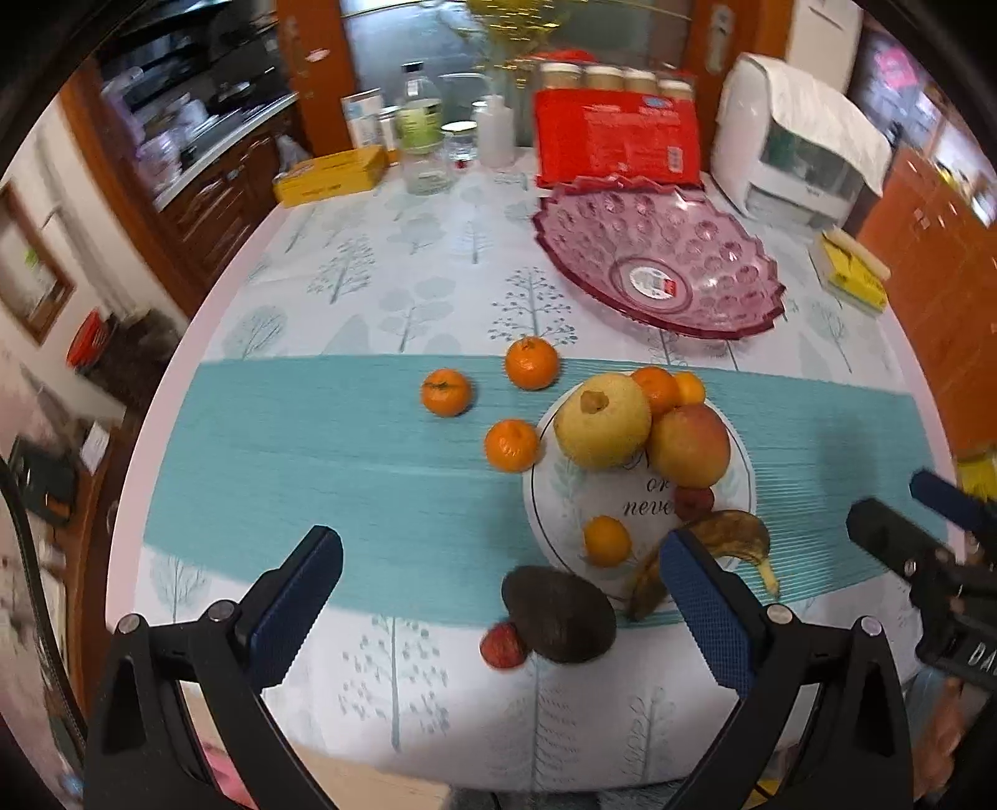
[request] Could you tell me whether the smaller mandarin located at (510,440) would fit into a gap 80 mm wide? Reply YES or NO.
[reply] YES
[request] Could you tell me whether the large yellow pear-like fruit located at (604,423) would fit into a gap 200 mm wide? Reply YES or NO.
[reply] YES
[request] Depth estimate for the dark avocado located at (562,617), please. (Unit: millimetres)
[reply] The camera is 201 mm from the dark avocado located at (562,617).
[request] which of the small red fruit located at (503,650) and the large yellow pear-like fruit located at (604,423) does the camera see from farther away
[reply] The large yellow pear-like fruit is further.
